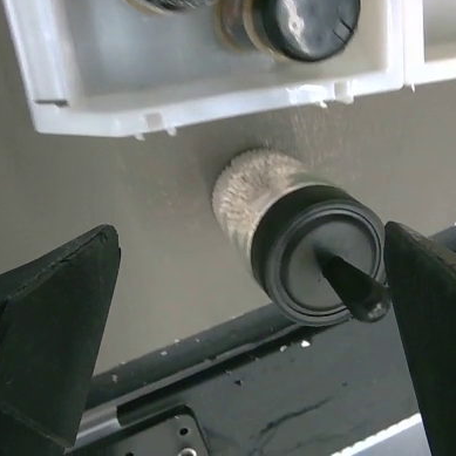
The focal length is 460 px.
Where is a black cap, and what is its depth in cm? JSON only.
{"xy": [317, 222], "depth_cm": 19.7}
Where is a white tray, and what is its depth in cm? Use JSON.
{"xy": [108, 69], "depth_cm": 25.8}
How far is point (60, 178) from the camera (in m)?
0.267
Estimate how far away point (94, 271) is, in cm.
12.7
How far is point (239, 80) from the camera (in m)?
0.276
